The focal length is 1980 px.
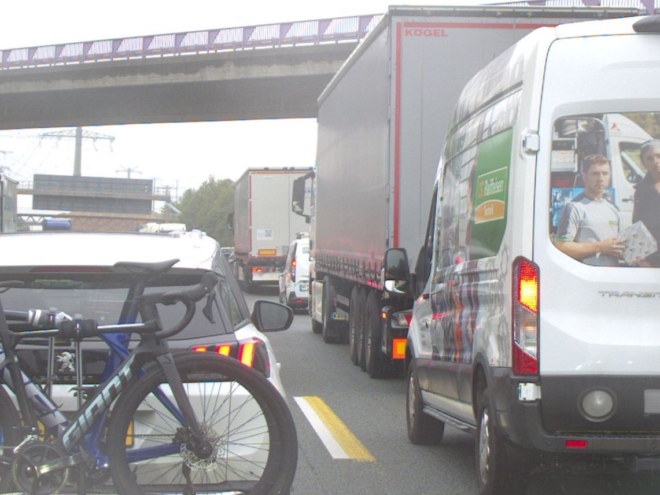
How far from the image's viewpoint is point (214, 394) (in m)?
7.47

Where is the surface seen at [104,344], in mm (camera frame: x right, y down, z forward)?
(-791, 341, 6935)

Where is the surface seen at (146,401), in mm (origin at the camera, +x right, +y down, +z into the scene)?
(-641, 534, 6900)

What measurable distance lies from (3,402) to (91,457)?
37 cm

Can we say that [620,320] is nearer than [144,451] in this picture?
No

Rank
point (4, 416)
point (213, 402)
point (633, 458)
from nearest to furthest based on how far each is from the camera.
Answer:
point (4, 416) → point (213, 402) → point (633, 458)

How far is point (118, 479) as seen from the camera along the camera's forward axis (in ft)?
22.7

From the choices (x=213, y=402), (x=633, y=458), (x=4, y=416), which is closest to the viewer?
(x=4, y=416)

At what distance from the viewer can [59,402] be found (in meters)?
7.16

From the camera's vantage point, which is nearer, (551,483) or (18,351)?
(18,351)

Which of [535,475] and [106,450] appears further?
[535,475]

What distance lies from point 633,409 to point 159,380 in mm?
4117

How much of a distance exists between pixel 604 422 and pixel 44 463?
13.5 ft

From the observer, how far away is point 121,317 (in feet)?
23.1

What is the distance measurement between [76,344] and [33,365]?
0.17 m

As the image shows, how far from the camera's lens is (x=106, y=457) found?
699cm

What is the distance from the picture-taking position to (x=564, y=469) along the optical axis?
34.5 ft

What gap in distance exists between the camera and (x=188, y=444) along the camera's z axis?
701 centimetres

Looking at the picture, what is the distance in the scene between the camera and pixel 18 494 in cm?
690

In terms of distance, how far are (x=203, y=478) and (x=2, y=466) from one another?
32.2 inches

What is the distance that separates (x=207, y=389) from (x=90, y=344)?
0.54 meters

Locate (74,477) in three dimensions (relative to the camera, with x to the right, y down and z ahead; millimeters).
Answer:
(-892, 799, 6872)

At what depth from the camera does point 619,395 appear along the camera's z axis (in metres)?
10.4
